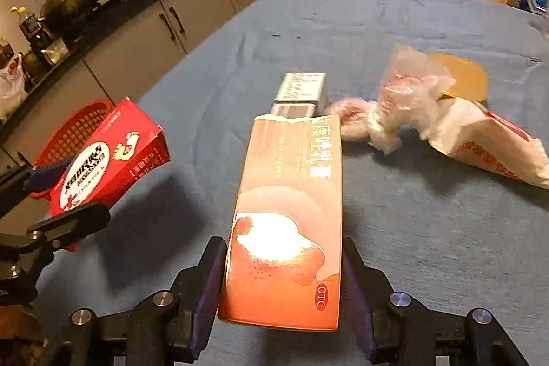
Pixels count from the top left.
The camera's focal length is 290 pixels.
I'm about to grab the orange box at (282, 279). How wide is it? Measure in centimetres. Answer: 4.5 cm
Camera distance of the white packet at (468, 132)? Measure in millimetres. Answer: 150 mm
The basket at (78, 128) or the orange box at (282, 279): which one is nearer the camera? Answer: the orange box
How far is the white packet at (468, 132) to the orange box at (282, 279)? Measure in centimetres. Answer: 14.2 cm
